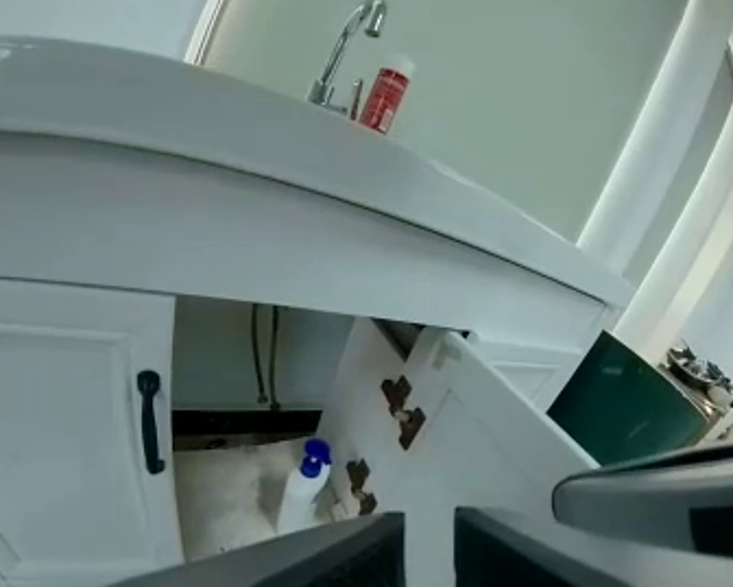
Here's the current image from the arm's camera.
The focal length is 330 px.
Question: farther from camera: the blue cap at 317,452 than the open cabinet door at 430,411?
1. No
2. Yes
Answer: 2

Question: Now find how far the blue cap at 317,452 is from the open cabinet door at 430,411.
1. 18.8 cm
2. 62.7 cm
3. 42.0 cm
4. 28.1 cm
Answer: 1

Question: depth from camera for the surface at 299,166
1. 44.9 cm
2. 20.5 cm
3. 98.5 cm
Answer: 2

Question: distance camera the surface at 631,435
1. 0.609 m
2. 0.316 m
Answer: 1

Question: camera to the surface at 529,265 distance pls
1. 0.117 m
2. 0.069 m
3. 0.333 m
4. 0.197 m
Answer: 3

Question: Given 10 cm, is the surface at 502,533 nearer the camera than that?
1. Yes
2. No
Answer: 1

